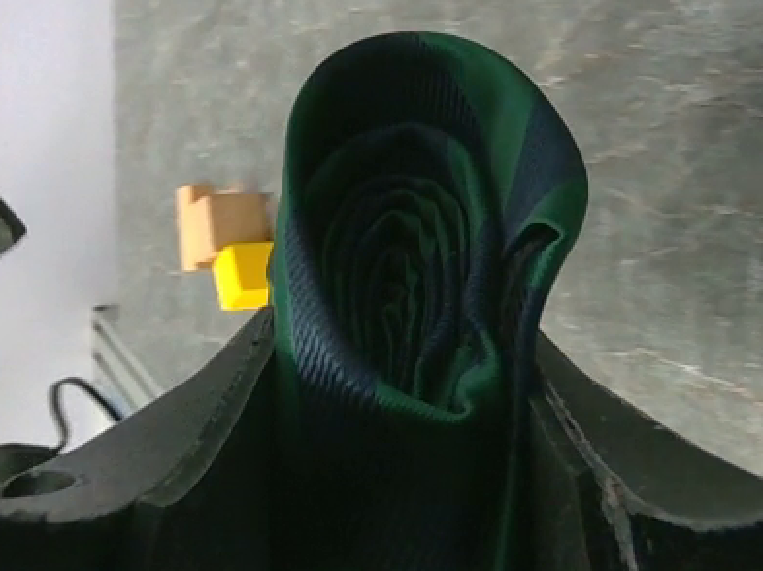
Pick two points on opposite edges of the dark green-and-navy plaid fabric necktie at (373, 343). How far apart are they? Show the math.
True span ≈ 3.5 cm
Opposite edges: (276, 331), (532, 363)
Span in pixels = √((532 - 276)² + (363 - 331)²) = 258 px
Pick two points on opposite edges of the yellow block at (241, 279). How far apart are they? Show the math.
True span ≈ 3.2 cm
Opposite edges: (241, 243), (241, 309)
Span in pixels = 309 - 243 = 66 px
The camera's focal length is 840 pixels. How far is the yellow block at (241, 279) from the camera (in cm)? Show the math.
Distance from the camera = focal length × true span / span in pixels = 840 × 3.2 / 66 = 40.7 cm
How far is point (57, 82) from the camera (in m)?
0.745
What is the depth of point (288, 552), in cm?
11.8
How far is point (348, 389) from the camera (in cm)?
10.9
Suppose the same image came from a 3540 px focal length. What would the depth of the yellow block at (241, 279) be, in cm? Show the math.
Distance from the camera = focal length × true span / span in pixels = 3540 × 3.2 / 66 = 171.6 cm
